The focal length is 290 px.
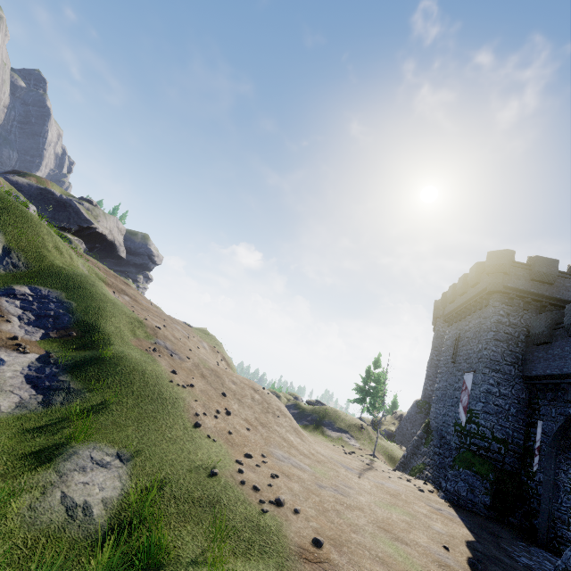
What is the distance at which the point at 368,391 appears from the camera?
44312 millimetres

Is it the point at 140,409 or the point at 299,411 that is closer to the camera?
the point at 140,409

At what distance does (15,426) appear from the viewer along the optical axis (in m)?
8.00

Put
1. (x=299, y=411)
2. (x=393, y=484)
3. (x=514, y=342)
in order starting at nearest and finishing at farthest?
1. (x=393, y=484)
2. (x=514, y=342)
3. (x=299, y=411)

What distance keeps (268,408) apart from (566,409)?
16.3 m

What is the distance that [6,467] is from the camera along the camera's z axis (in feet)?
21.9

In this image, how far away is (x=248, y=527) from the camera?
7137 mm

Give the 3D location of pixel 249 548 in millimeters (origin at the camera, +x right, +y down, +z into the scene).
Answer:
(-831, 6043, 6566)

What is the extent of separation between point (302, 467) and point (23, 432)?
10047 millimetres

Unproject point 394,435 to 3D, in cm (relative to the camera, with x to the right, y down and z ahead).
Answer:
(1677, 2307, 4381)

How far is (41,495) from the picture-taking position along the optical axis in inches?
253

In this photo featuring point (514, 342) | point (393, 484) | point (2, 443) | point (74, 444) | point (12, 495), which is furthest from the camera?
point (514, 342)

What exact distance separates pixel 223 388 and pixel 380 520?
9.98 meters

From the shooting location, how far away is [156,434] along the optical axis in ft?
32.3

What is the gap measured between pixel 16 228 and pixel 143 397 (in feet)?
56.6

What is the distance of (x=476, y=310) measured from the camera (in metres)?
23.4

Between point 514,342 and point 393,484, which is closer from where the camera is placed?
point 393,484

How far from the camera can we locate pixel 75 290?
59.6 feet

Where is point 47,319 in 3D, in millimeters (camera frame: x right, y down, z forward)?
(-12076, 1745, 14500)

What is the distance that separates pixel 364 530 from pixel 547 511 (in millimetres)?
12933

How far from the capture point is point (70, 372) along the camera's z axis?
36.9ft

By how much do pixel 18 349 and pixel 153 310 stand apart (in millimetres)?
15405

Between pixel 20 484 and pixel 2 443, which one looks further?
pixel 2 443
